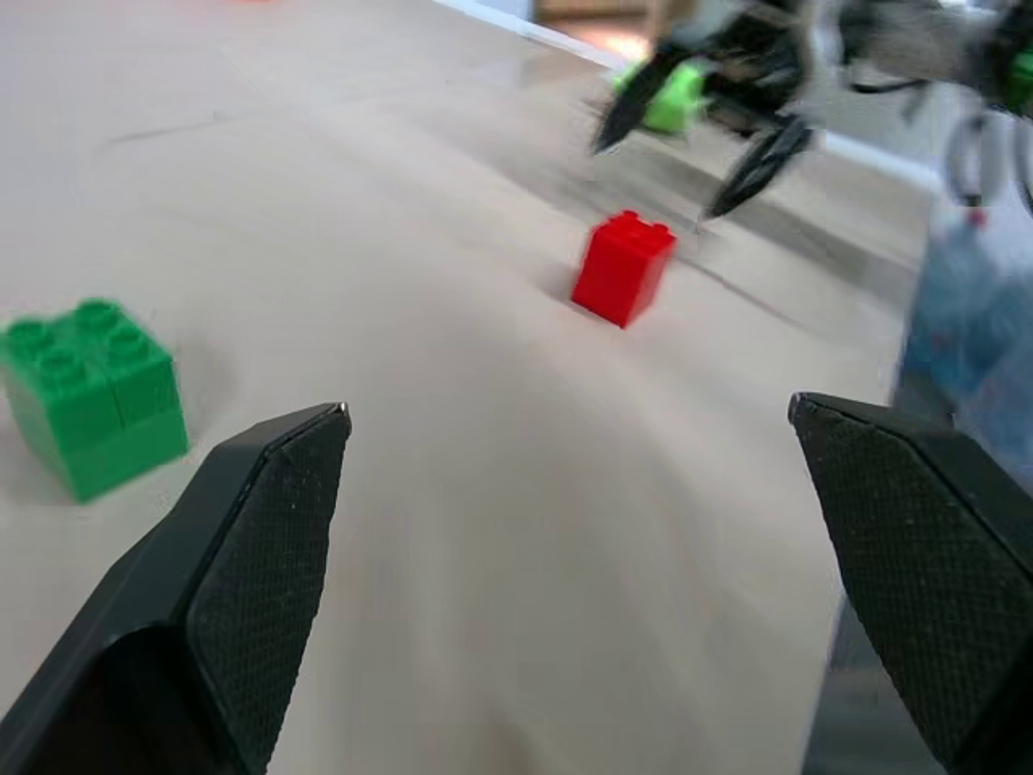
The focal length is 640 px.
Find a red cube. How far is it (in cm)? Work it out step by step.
Position in the image: (625, 268)
Edge pixels: (600, 317), (641, 219)
Apparent size = sqrt((641 - 600)**2 + (317 - 219)**2) = 106 px
Real size ~ 4.8 cm
Depth = focal length * real size / apparent size = 640 * 4.8 / 106 = 29.0 cm
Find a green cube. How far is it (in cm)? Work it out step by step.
Position in the image: (91, 391)
Edge pixels: (57, 315), (136, 477)
Apparent size = sqrt((136 - 57)**2 + (477 - 315)**2) = 180 px
Real size ~ 4.8 cm
Depth = focal length * real size / apparent size = 640 * 4.8 / 180 = 17.1 cm
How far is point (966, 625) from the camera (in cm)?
6.4
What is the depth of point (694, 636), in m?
0.175
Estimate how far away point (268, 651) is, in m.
0.069
